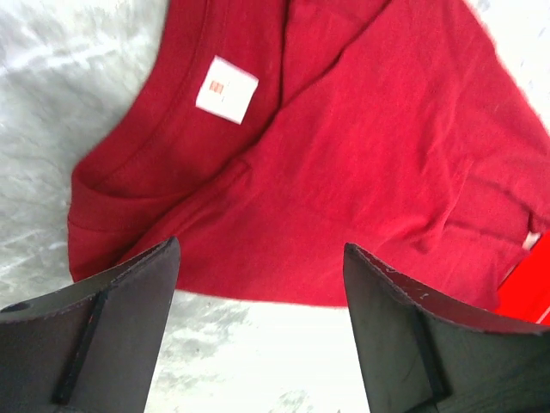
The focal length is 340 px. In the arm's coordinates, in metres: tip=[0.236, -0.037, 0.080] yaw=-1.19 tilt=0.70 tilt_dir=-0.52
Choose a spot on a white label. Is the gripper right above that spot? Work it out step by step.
White label: pixel (226, 92)
Where the gripper would land: (206, 198)
Offset right in the picture ≈ 0.017 m
Offset up in the picture ≈ 0.058 m
Picture right, in the arm's axes = (cos(yaw), sin(yaw)) = (cos(-1.19), sin(-1.19)) = (0.372, -0.928)
Picture up, in the arm's axes = (-sin(yaw), cos(yaw)) = (0.928, 0.372)
Move = offset right × picture right + offset up × picture up = 0.017 × (0.372, -0.928) + 0.058 × (0.928, 0.372) = (0.060, 0.006) m
New position = tip + move = (0.236, -0.037) + (0.060, 0.006) = (0.296, -0.031) m
Distance to move = √(0.060² + 0.006²) = 0.060 m
Lined up (within 0.02 m)? 0.060 ≥ 0.02, so no
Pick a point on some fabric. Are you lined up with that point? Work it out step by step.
Fabric: pixel (387, 114)
Where the gripper would land: (206, 198)
Offset right in the picture ≈ 0.145 m
Offset up in the picture ≈ 0.034 m
Picture right, in the arm's axes = (cos(yaw), sin(yaw)) = (cos(-1.19), sin(-1.19)) = (0.372, -0.928)
Picture up, in the arm's axes = (-sin(yaw), cos(yaw)) = (0.928, 0.372)
Move = offset right × picture right + offset up × picture up = 0.145 × (0.372, -0.928) + 0.034 × (0.928, 0.372) = (0.085, -0.122) m
New position = tip + move = (0.236, -0.037) + (0.085, -0.122) = (0.321, -0.159) m
Distance to move = √(0.085² + (-0.122)²) = 0.149 m
Lined up (within 0.02 m)? 0.149 ≥ 0.02, so no
